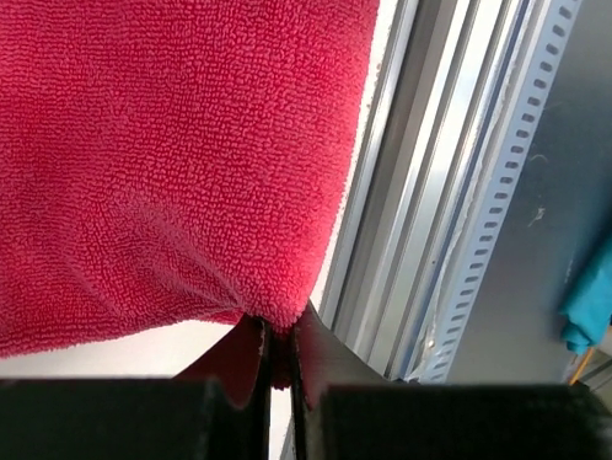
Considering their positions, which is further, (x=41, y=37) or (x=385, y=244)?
(x=385, y=244)

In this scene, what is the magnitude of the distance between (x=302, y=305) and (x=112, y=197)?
0.053 metres

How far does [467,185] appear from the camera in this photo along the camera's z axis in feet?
1.053

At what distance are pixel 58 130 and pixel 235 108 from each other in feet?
0.157

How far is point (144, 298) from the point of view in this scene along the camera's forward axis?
0.416 feet

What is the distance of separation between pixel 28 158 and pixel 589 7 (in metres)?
0.374

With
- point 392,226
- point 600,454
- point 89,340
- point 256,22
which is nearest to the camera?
point 600,454

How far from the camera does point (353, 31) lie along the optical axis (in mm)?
113

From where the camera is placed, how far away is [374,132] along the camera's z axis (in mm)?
260

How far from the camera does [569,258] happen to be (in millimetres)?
500

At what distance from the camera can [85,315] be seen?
0.129m

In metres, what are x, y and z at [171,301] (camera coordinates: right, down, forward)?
(-0.035, 0.018, 0.127)

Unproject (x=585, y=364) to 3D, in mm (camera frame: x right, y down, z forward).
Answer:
(375, 181, 678)

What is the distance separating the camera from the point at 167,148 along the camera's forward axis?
113 millimetres

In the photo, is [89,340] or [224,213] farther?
[89,340]

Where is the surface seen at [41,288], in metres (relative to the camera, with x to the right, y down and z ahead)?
(-0.070, 0.015, 0.128)

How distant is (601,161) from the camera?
1.532 feet

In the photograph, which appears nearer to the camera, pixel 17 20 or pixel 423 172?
pixel 17 20

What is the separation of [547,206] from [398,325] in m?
0.188

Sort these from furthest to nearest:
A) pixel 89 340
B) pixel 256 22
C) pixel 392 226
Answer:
pixel 392 226
pixel 89 340
pixel 256 22

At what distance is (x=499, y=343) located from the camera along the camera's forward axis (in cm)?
45.5

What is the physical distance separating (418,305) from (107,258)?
0.248 meters

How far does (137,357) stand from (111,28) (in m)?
0.132
